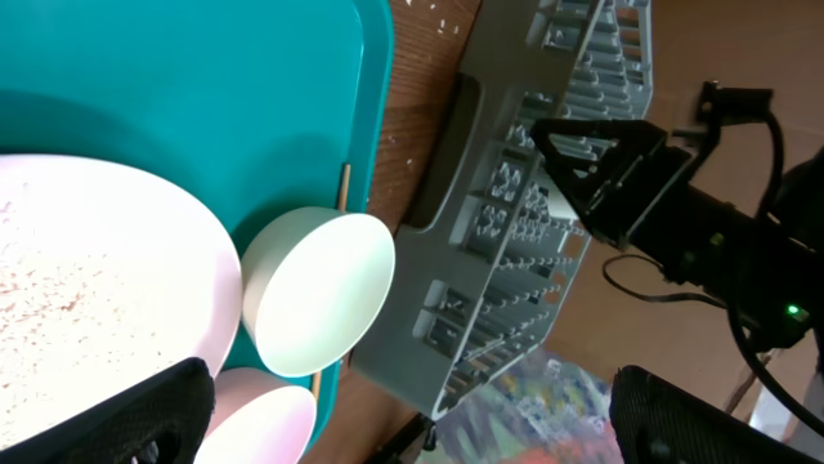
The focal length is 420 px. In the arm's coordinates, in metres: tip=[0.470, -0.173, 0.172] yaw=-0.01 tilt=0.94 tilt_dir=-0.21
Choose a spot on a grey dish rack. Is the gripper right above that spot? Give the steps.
Grey dish rack: at (493, 239)
Where the gripper would land: (109, 179)
Offset right in the picture ≈ 0.234 m
Offset up in the picture ≈ -0.134 m
Picture right, in the arm's axes = (cos(yaw), sin(yaw)) = (cos(-0.01), sin(-0.01)) = (1.000, -0.010)
Picture up, in the arm's axes = (-sin(yaw), cos(yaw)) = (0.010, 1.000)
Move = offset right × picture right + offset up × picture up = 0.234 × (1.000, -0.010) + (-0.134) × (0.010, 1.000) = (0.233, -0.136) m
New position = tip + move = (0.470, -0.173) + (0.233, -0.136) = (0.703, -0.309) m
Distance to move = √(0.233² + (-0.136)²) = 0.270 m
Lined up (within 0.02 m)? 0.270 ≥ 0.02, so no
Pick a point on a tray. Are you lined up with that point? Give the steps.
Tray: at (215, 92)
Where the gripper would land: (109, 179)
Offset right in the picture ≈ 0.066 m
Offset up in the picture ≈ 0.017 m
Picture right, in the arm's axes = (cos(yaw), sin(yaw)) = (cos(-0.01), sin(-0.01)) = (1.000, -0.010)
Picture up, in the arm's axes = (-sin(yaw), cos(yaw)) = (0.010, 1.000)
Move = offset right × picture right + offset up × picture up = 0.066 × (1.000, -0.010) + 0.017 × (0.010, 1.000) = (0.066, 0.016) m
New position = tip + move = (0.470, -0.173) + (0.066, 0.016) = (0.536, -0.157) m
Distance to move = √(0.066² + 0.016²) = 0.068 m
Lined up (within 0.02 m)? 0.068 ≥ 0.02, so no
